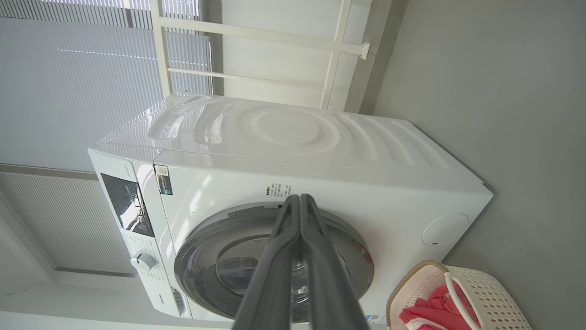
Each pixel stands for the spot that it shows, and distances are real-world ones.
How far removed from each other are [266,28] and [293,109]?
0.66m

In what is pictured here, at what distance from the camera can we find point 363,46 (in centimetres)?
112.3

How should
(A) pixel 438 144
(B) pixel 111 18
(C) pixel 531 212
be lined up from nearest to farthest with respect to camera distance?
(C) pixel 531 212
(A) pixel 438 144
(B) pixel 111 18

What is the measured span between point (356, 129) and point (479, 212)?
14.73 inches

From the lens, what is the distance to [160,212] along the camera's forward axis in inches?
18.47

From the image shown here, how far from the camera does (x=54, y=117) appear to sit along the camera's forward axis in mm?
1256

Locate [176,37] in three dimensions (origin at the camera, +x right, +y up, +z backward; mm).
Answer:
(-584, 735, -1122)

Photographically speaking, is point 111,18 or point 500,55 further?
point 111,18

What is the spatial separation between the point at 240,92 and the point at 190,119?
2.613 feet

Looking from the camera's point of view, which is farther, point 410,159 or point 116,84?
point 116,84

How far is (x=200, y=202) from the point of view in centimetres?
45.4

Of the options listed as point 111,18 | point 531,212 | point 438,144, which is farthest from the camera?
point 111,18

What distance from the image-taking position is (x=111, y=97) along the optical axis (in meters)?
1.22

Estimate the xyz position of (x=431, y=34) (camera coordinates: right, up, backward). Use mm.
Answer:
(486, 514, -758)

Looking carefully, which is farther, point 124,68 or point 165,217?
point 124,68

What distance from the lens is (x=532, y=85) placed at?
421 mm

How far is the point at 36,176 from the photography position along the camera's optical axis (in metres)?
1.41

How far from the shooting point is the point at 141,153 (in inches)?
16.75

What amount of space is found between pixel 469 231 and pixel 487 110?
298mm

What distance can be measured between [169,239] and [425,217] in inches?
22.68

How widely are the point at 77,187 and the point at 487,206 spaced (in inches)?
83.11

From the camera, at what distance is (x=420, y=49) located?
2.666 feet

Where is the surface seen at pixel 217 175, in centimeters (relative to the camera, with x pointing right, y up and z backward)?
(-13.8, 1.4, -41.9)
